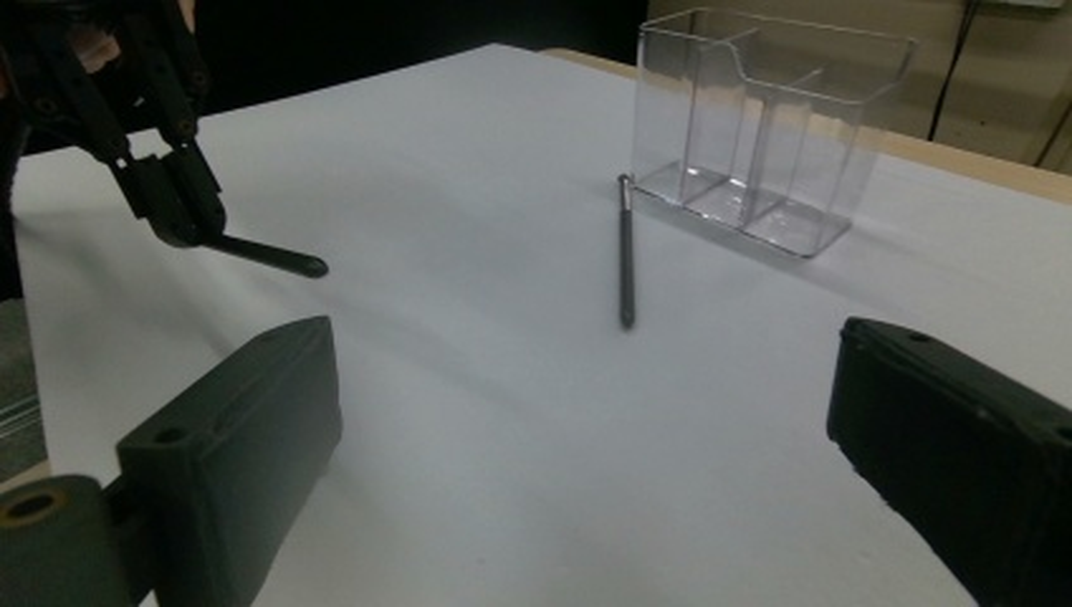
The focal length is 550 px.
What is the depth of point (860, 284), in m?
0.276
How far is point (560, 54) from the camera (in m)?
0.703
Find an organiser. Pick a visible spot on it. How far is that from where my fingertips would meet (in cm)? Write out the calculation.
Where the fingertips would meet: at (578, 333), depth ≈ 11.2 cm
Organiser: at (769, 92), depth ≈ 26.6 cm
Ahead = object depth - fingertip depth = 26.6 - 11.2 = 15.4 cm
Right of the fingertips ≈ 10.6 cm
Down from the fingertips ≈ -10.9 cm
Straight-line distance = sqrt(ahead^2 + right^2 + down^2) = sqrt(15.4^2 + 10.6^2 + (-10.9)^2) = 21.6 cm
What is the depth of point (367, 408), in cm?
22.6
